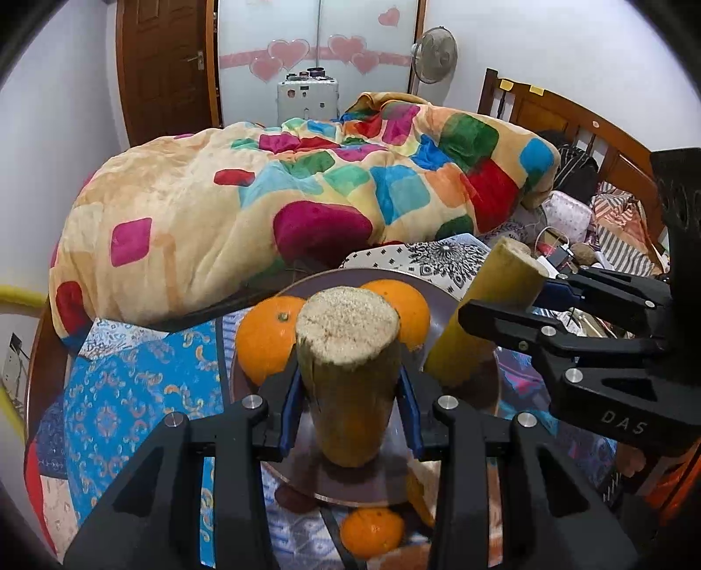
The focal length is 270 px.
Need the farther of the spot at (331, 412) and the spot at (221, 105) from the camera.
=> spot at (221, 105)
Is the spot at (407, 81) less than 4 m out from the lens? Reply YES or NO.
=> YES.
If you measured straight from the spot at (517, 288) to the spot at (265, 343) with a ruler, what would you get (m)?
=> 0.136
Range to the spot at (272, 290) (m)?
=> 0.403
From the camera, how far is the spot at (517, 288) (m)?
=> 0.108
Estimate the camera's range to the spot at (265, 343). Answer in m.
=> 0.148
